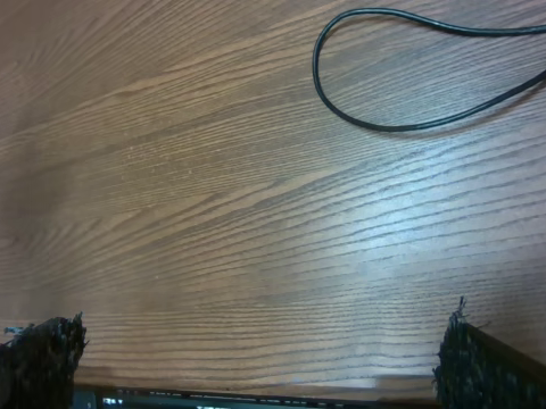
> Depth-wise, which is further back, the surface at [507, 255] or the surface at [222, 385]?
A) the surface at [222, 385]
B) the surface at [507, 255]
A) the surface at [222, 385]
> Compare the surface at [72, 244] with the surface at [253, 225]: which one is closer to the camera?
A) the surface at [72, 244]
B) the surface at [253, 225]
B) the surface at [253, 225]
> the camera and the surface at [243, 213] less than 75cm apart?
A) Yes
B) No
A) Yes
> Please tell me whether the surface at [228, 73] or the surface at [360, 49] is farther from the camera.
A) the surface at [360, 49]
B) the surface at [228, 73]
B) the surface at [228, 73]
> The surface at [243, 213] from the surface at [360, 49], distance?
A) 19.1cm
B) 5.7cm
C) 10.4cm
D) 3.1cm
A) 19.1cm
